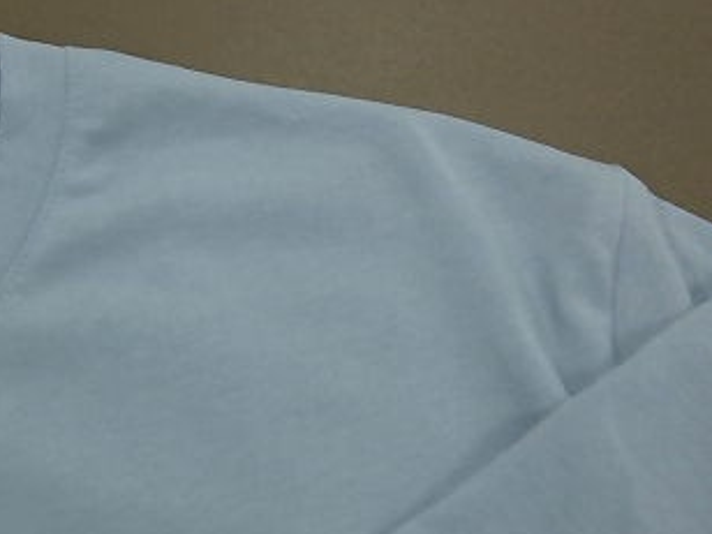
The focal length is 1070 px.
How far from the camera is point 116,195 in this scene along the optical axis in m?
0.263

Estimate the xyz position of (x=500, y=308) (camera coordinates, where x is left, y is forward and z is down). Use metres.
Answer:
(-0.034, 0.266, 0.010)

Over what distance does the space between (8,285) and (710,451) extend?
0.167m

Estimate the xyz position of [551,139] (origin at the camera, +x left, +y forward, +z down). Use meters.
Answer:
(-0.051, 0.294, -0.034)

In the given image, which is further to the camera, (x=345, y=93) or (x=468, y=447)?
(x=345, y=93)

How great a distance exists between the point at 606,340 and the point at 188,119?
11.8cm

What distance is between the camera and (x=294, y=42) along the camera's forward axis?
0.972 feet

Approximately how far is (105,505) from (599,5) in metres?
0.200

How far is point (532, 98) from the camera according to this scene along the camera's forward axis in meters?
0.300

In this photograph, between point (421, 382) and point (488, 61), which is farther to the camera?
point (488, 61)

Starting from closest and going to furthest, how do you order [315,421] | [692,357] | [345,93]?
[315,421] < [692,357] < [345,93]

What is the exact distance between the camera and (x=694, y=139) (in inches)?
11.84

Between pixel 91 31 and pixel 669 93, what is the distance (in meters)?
0.160

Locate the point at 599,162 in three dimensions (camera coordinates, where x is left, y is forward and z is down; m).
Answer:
(-0.063, 0.289, -0.027)

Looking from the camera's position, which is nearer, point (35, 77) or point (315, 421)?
point (315, 421)

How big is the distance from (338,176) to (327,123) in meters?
0.017

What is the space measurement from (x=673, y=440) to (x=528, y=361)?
1.43 inches

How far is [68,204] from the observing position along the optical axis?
260 millimetres

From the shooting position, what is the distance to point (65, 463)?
9.01 inches

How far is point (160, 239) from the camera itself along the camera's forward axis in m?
0.260

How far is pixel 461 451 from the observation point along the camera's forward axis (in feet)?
0.808

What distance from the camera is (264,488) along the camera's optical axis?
234 mm

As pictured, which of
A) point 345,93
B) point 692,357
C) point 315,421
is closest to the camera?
point 315,421
